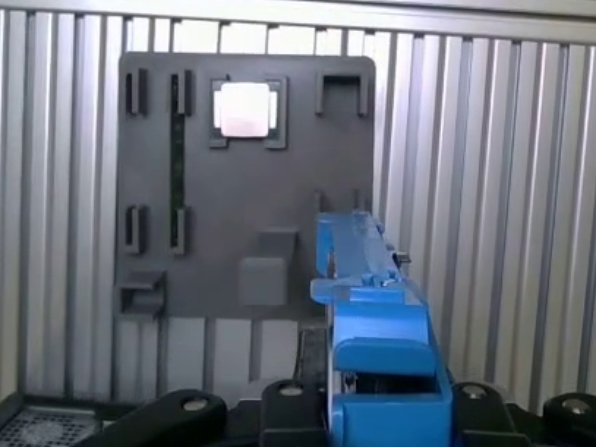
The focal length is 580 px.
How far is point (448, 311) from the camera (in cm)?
48.1
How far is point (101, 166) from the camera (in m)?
0.470
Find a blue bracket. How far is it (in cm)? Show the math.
Location: (388, 384)
Edges: (329, 366), (438, 352)
Span in the image = √((438 − 329)² + (366 − 352)²) = 110 px
Real span ≈ 2.2 cm
Distance = focal length × real span ÷ span in the image = 580 × 2.2 ÷ 110 = 11.6 cm
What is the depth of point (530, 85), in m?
0.476
